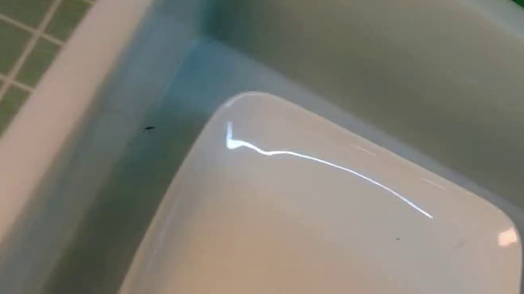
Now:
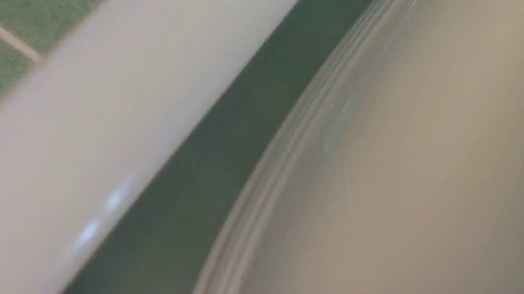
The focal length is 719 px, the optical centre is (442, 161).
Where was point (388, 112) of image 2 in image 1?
[185, 239]
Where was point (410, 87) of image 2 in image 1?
[198, 219]
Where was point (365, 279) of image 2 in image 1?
out of view
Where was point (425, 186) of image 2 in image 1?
[227, 276]
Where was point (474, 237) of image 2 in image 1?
out of view
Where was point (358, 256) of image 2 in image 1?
out of view
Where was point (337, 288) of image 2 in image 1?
out of view
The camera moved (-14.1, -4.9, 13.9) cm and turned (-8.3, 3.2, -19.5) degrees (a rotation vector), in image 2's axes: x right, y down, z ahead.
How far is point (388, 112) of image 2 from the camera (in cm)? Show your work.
In image 1: (185, 239)
Lens distortion: small
Corrected for the turn = (185, 239) rotated by (8.3, -3.2, 19.5) degrees = (144, 38)
Disparity in x = 144 - 388 = -244 px
Pixels from centre = 144 - 442 = -298 px
Depth = (focal length × move right - pixels from centre × move ahead) / disparity = (719 × (-14.1) - (-298) × 13.9) / (-244) = (-10137.9 - (-4142.2)) / (-244) = -5995.7 / (-244) = 24.6 cm
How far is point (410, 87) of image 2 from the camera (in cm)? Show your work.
In image 1: (198, 219)
Lens distortion: small
Corrected for the turn = (198, 219) rotated by (8.3, -3.2, 19.5) degrees = (163, 23)
Disparity in x = 163 - 410 = -247 px
Pixels from centre = 163 - 442 = -279 px
Depth = (focal length × move right - pixels from centre × move ahead) / disparity = (719 × (-14.1) - (-279) × 13.9) / (-247) = (-10137.9 - (-3878.1)) / (-247) = -6259.8 / (-247) = 25.3 cm
